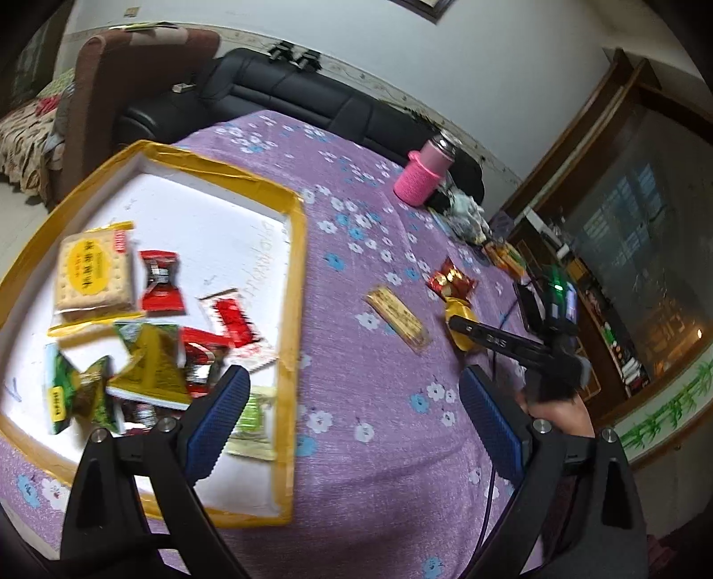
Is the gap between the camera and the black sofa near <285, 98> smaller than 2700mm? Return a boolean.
true
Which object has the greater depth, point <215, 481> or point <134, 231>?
point <134, 231>
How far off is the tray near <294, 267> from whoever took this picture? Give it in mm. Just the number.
240
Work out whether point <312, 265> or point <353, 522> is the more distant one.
point <312, 265>
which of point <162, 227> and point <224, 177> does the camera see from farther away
point <224, 177>
